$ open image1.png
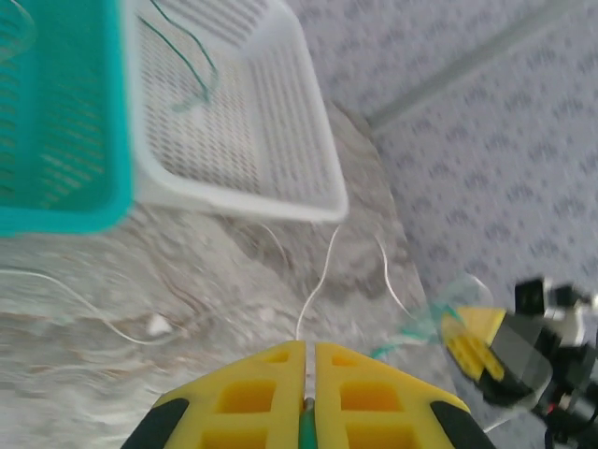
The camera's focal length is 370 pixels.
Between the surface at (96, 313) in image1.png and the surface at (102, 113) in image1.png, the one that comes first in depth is the surface at (102, 113) in image1.png.
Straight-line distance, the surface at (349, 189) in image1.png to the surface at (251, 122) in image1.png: 24.1 centimetres.
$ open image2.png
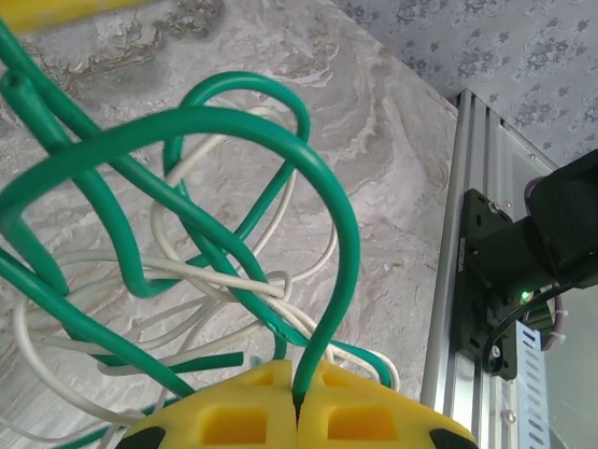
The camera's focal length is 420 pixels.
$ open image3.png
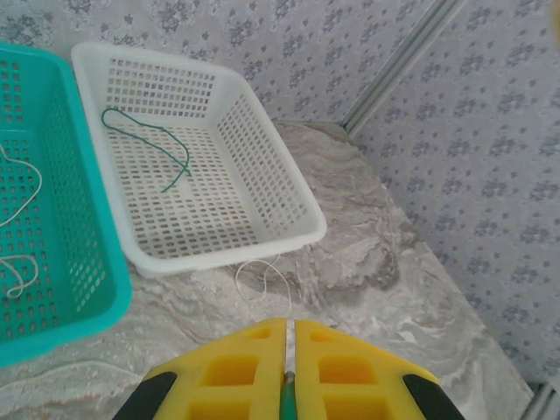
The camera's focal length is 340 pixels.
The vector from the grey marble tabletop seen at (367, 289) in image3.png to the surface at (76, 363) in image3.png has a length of 43.1 centimetres.
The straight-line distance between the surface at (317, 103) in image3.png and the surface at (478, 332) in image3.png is 60.0 centimetres.
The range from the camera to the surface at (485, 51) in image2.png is 57.2 centimetres.
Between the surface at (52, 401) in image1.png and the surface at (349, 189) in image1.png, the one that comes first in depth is the surface at (52, 401) in image1.png.
